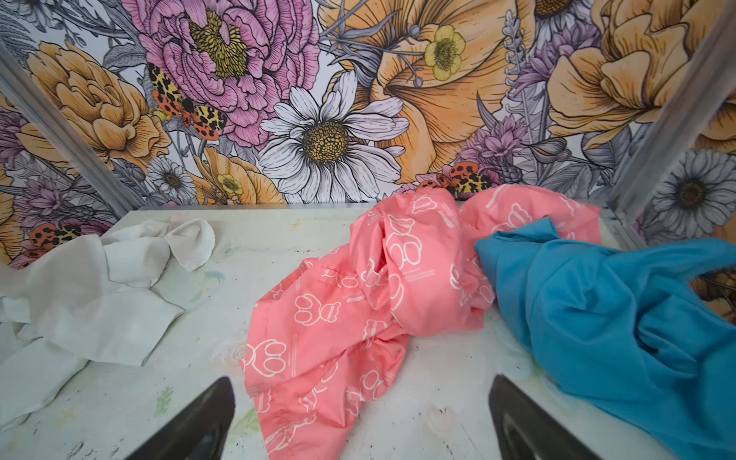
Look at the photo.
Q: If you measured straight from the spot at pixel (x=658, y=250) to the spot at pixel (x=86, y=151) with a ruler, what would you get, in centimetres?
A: The distance is about 106.0 cm.
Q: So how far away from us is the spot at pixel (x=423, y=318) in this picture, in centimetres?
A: The depth is 26.6 cm.
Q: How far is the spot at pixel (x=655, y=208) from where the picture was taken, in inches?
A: That's 17.4 in.
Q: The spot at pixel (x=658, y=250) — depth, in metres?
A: That's 0.231 m.
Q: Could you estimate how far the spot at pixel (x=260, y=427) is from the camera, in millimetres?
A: The depth is 298 mm.
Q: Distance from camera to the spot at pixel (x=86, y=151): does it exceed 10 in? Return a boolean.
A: true
